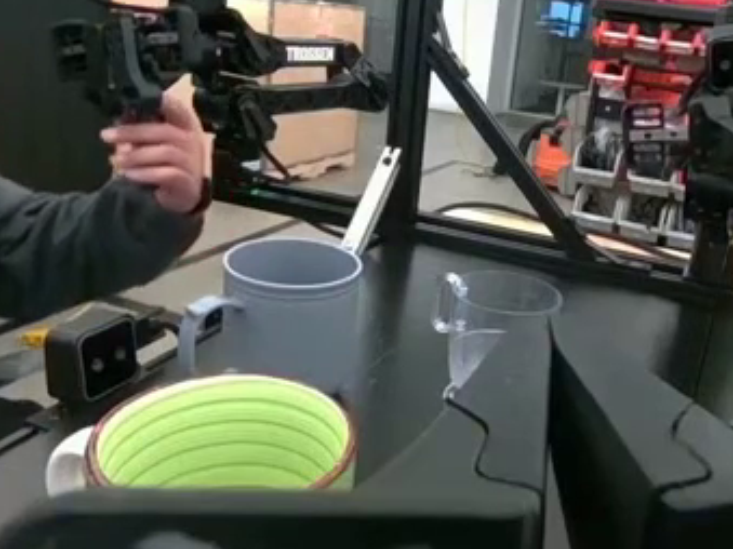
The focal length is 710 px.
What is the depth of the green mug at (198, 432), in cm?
27.2
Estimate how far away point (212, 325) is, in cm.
45.9
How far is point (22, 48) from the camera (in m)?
2.09
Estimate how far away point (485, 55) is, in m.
4.29
